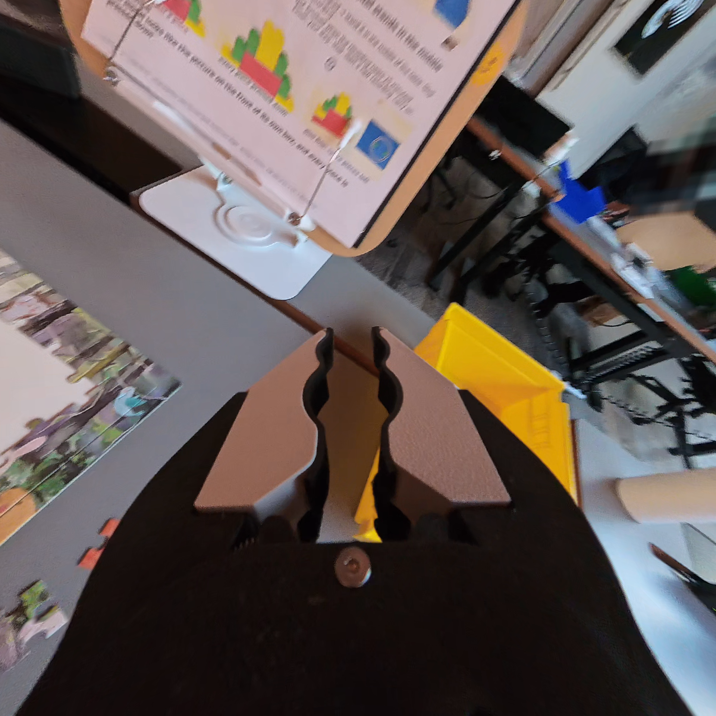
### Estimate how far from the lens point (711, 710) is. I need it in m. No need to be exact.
0.39m

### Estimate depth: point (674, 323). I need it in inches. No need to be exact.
54in

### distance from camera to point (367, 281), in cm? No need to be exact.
51cm

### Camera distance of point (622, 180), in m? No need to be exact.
1.69m

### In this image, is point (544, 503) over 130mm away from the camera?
no

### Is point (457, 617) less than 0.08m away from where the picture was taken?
yes

